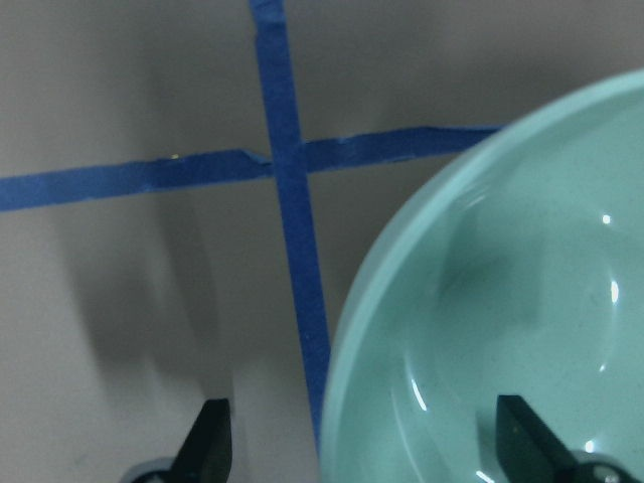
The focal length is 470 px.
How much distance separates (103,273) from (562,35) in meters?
0.167

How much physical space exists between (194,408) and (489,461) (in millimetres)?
103

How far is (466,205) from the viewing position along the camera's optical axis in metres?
0.144

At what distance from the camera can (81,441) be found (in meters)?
0.156

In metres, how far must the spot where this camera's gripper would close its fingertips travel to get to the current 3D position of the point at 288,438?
0.028

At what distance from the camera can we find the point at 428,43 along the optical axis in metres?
0.147

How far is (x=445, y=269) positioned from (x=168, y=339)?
9.3 cm

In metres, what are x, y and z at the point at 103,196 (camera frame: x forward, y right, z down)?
(0.142, -0.068, -0.014)

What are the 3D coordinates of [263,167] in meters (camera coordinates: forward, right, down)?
(0.147, -0.019, -0.024)

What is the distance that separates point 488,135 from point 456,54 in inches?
1.10

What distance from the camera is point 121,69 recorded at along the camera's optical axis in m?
0.137

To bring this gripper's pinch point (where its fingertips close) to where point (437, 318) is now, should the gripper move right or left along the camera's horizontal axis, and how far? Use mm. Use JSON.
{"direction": "right", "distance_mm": 24}

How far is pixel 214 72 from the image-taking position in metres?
0.140

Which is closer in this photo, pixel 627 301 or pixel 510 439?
pixel 510 439

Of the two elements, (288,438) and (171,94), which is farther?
(288,438)

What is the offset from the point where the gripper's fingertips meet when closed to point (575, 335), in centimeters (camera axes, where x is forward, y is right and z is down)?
(0.0, 7.4, -2.6)

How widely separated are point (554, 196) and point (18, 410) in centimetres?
18.5

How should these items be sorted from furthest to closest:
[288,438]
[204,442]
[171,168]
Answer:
[288,438], [171,168], [204,442]

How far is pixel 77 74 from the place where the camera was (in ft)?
0.444

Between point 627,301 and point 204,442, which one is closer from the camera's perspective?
point 204,442

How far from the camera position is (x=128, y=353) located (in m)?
0.152

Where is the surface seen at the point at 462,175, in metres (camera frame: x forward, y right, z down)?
(0.144, 0.042, -0.021)

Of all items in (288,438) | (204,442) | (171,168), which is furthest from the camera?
(288,438)

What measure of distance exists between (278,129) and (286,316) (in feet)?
0.200

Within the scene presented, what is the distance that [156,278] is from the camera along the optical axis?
149mm

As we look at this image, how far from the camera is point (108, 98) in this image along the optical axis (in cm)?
13.8
